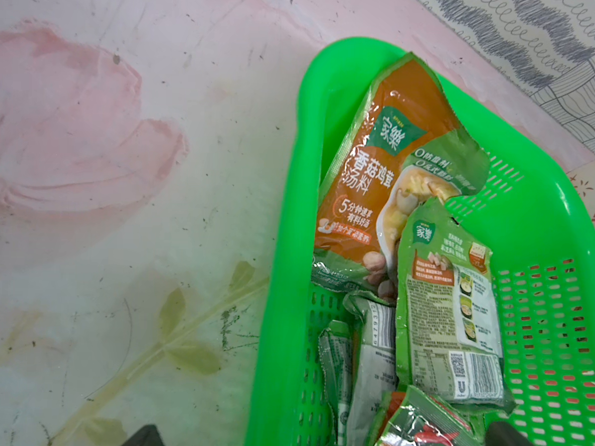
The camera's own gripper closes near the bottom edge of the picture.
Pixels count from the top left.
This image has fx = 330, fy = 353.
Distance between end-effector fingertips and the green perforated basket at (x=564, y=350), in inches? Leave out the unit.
9.5
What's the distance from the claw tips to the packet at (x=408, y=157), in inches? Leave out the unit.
7.7
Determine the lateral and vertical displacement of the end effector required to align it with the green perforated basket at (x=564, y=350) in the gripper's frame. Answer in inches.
right 7.2; down 3.5
